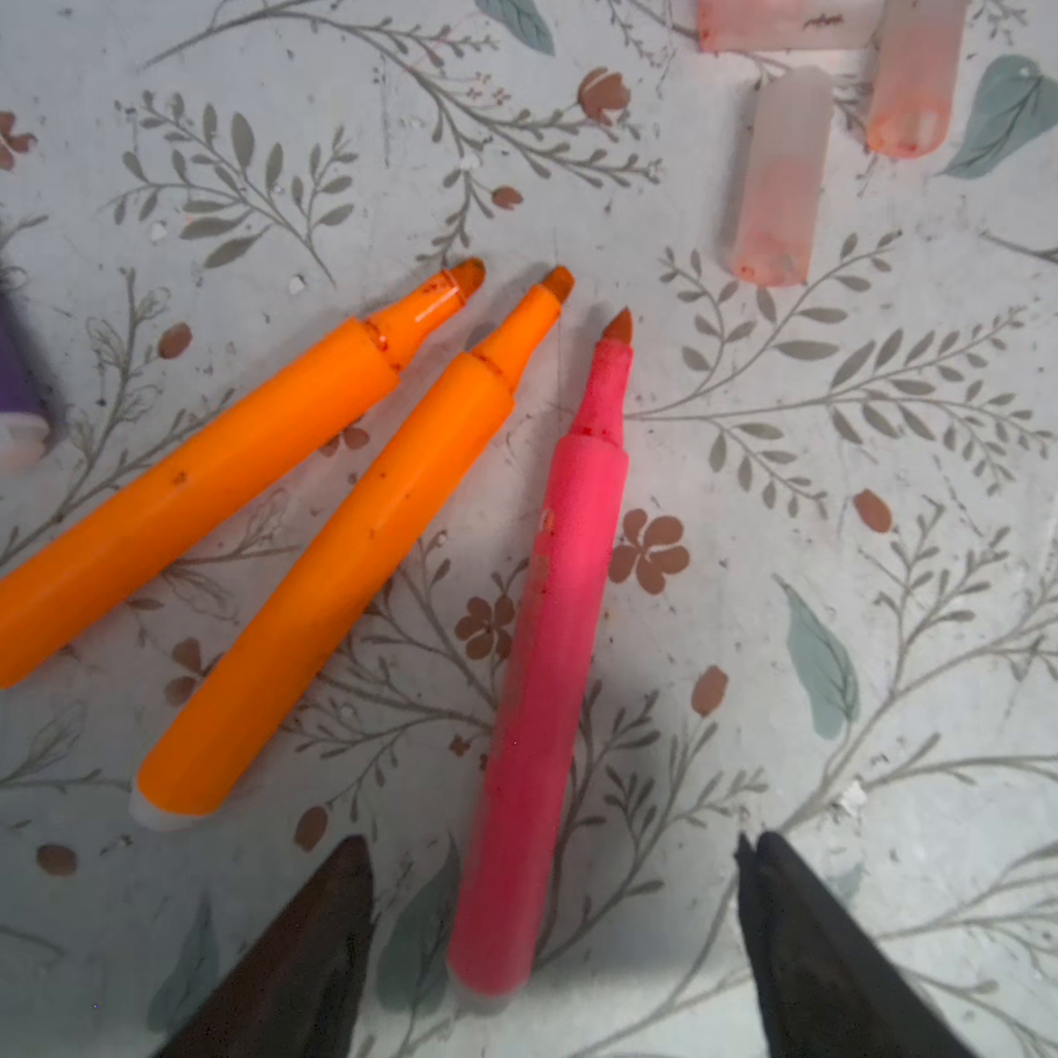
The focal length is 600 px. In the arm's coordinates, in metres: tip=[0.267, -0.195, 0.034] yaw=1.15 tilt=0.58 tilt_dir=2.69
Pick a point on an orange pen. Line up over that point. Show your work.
Orange pen: pixel (231, 718)
Spot straight below the gripper: (552, 839)
Gap right in the image ≈ -0.058 m
Gap up in the image ≈ 0.021 m
Image right, in the arm's axes = (cos(yaw), sin(yaw)) = (cos(1.15), sin(1.15)) = (0.408, 0.913)
Image up, in the arm's axes = (-sin(yaw), cos(yaw)) = (-0.913, 0.408)
Move = gap right * image right + gap up * image up = -0.058 * (0.408, 0.913) + 0.021 * (-0.913, 0.408) = (-0.043, -0.044) m
Goal = tip + move = (0.267, -0.195) + (-0.043, -0.044) = (0.224, -0.239) m
Distance to move = sqrt((-0.043)^2 + (-0.044)^2) = 0.062 m
Lined up before moving (within 0.02 m)? 0.062 >= 0.02, so no
